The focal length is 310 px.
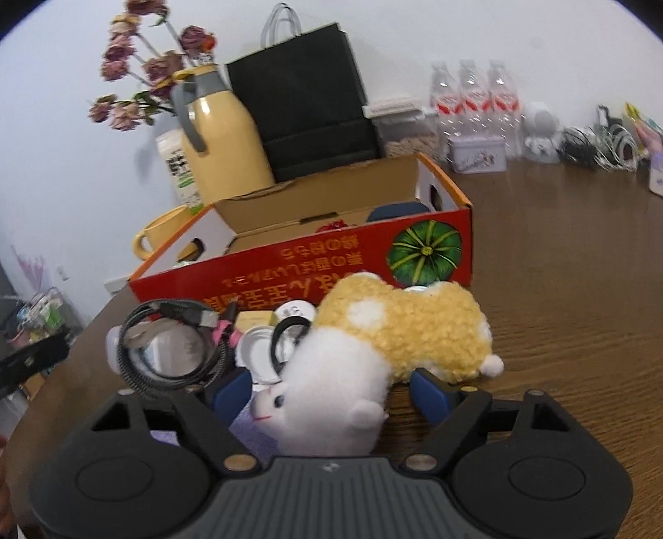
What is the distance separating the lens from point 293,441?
109 millimetres

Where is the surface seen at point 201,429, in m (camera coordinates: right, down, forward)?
(-0.032, 0.032, 0.068)

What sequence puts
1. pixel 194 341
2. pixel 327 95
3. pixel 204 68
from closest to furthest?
pixel 194 341 → pixel 204 68 → pixel 327 95

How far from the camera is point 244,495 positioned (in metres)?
0.045

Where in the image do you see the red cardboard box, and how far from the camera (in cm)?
(315, 265), 23.7 cm

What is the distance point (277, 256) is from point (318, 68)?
434 millimetres

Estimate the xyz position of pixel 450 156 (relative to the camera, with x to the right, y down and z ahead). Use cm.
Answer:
(21.9, -26.2, 49.3)

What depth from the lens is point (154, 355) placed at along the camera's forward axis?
18.2 cm

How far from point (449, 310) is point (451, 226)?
97 mm

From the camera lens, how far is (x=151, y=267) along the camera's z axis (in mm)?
302

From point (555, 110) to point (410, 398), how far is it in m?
0.714

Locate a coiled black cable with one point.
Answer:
(174, 344)

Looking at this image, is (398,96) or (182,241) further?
(398,96)

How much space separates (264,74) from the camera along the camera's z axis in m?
0.469

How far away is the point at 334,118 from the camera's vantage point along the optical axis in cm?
49.5

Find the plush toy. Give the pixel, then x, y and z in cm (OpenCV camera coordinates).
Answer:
[385, 344], at (2.3, 1.9, 13.0)

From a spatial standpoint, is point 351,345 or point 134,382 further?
point 134,382

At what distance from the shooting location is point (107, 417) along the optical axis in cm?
6.7

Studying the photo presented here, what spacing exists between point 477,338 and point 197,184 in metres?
0.516

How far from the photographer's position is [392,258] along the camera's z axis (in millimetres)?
228

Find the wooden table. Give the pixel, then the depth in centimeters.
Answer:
(580, 311), 17.9 centimeters
